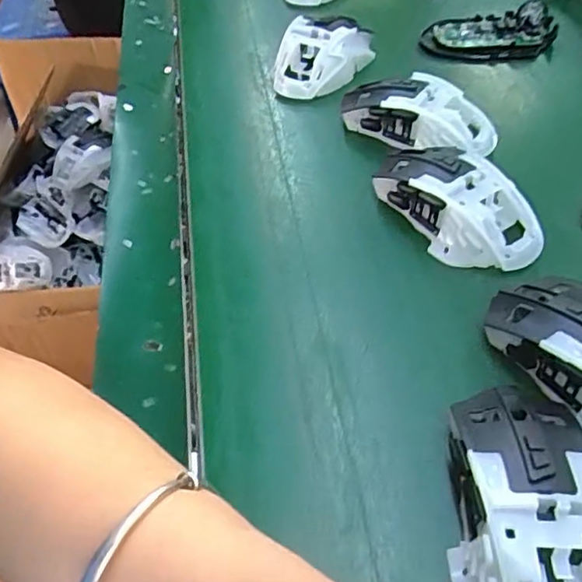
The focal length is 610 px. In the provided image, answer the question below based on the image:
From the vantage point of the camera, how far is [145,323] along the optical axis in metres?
0.35

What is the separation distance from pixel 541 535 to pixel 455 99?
30.2 cm

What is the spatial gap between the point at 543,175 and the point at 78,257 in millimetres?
655

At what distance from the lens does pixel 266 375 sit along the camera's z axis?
32.3cm

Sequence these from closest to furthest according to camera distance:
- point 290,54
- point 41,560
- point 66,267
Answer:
point 41,560 < point 290,54 < point 66,267

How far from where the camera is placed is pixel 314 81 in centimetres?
49.0

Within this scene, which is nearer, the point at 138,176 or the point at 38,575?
the point at 38,575

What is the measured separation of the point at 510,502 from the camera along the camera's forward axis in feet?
0.77

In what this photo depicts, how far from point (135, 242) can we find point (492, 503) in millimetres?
262

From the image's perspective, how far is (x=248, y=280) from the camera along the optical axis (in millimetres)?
370

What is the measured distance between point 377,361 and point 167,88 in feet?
1.06

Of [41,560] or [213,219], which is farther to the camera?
[213,219]

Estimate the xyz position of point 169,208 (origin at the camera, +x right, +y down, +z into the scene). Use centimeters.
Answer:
(-8.3, -5.6, 41.6)

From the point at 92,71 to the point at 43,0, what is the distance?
1.627ft

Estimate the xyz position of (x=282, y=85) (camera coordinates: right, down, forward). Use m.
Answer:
(-0.007, -0.166, 0.490)

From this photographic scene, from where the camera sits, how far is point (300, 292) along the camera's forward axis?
1.195 ft

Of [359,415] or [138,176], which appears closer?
[359,415]

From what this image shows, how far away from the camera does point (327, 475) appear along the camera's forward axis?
0.28m

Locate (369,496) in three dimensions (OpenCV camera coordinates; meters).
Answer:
(0.035, 0.093, 0.275)

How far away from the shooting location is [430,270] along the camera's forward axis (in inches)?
14.44

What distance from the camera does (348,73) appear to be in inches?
19.94

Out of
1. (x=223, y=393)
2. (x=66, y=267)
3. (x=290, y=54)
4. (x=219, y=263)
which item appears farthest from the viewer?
(x=66, y=267)

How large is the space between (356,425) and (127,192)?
9.17 inches
